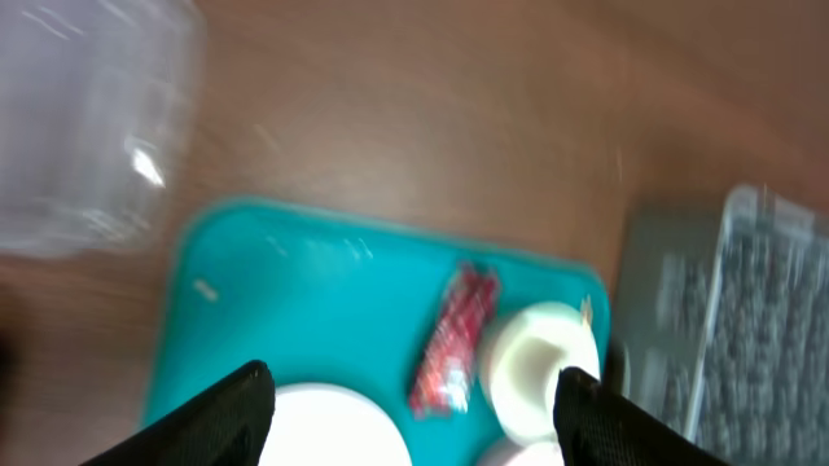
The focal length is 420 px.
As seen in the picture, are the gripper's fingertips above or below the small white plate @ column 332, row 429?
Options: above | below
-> above
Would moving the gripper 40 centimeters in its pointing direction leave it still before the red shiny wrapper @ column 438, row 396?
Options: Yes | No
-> No
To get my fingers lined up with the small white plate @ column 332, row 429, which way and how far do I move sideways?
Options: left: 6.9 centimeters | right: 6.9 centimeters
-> left: 6.9 centimeters
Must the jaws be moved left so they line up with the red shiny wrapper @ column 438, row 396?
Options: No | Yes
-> No
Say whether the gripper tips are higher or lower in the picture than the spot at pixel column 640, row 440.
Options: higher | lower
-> higher
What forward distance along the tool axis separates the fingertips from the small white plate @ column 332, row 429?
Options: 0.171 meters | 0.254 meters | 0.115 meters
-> 0.171 meters
